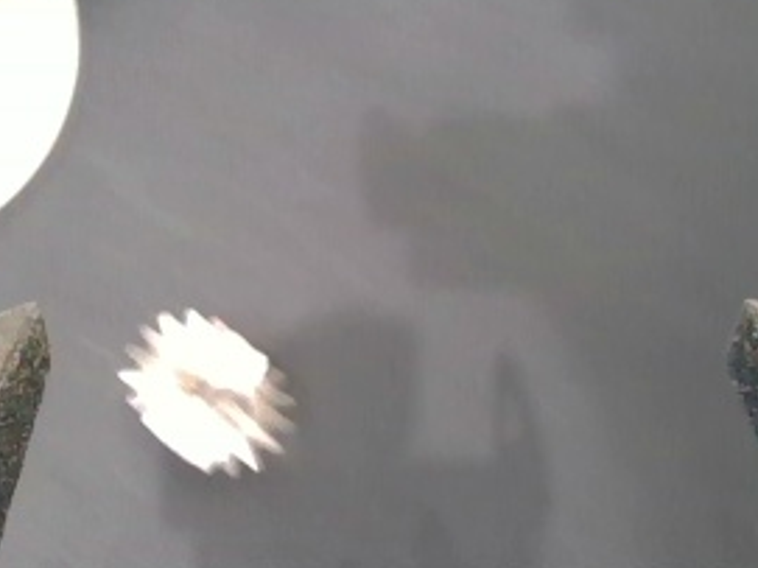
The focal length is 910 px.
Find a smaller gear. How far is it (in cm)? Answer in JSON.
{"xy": [211, 398], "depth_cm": 29.4}
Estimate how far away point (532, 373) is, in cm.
31.1
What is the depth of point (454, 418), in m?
0.31
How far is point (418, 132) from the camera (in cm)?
30.8
